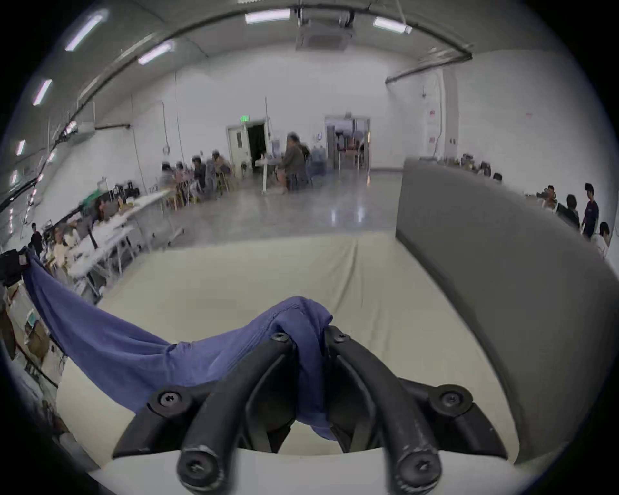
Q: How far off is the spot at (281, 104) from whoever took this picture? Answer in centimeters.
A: About 501.0 centimeters.
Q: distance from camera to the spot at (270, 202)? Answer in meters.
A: Depth: 3.503 meters.
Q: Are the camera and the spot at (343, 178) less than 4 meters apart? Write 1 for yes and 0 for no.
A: 0
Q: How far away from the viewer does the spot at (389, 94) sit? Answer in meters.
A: Around 4.887 meters.
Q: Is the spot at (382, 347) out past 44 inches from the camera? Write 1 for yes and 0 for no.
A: 0
